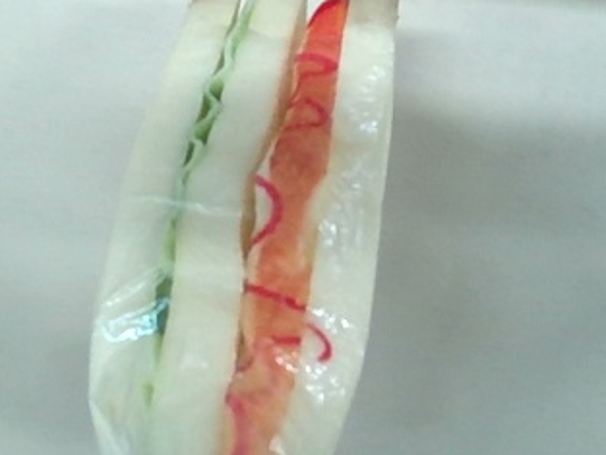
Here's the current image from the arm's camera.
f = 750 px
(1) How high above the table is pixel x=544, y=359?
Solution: 0.0 inches
